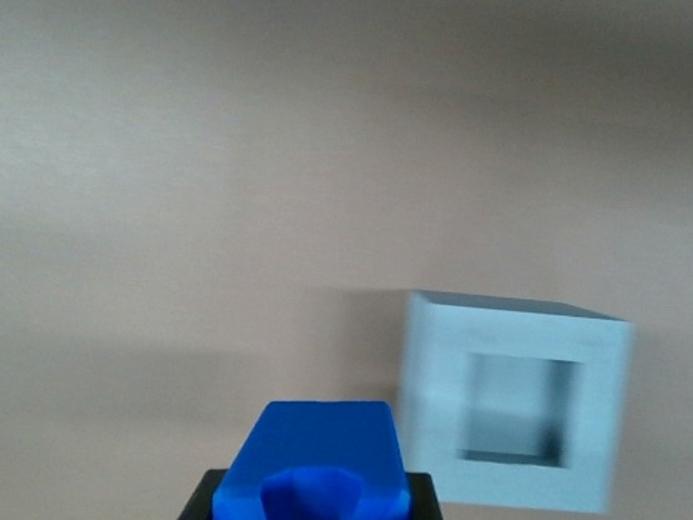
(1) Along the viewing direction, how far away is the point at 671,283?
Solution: 33.0 cm
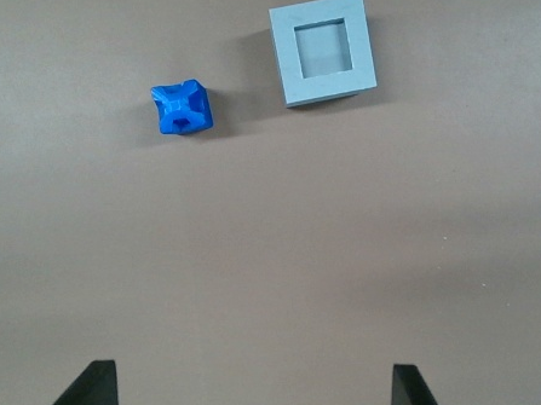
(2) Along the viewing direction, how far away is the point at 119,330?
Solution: 56.8 cm
